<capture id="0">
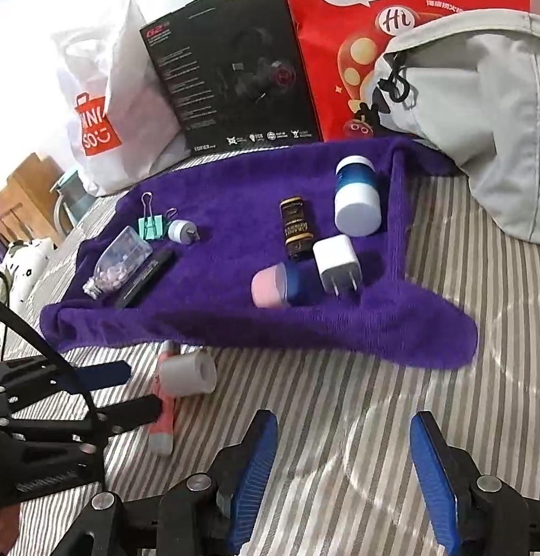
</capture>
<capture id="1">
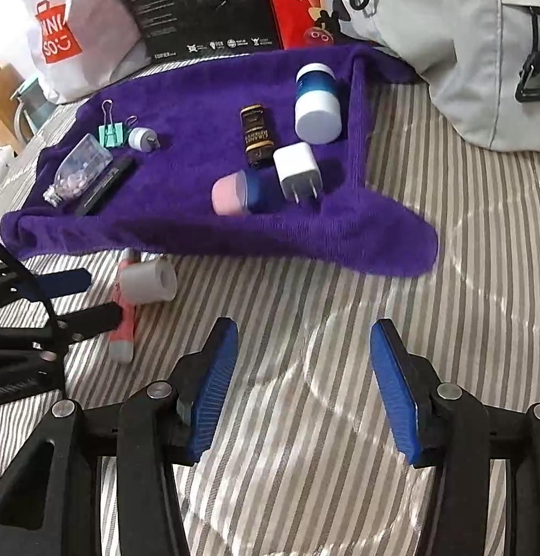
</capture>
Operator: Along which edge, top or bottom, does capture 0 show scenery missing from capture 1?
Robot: top
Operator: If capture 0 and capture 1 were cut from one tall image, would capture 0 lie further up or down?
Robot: up
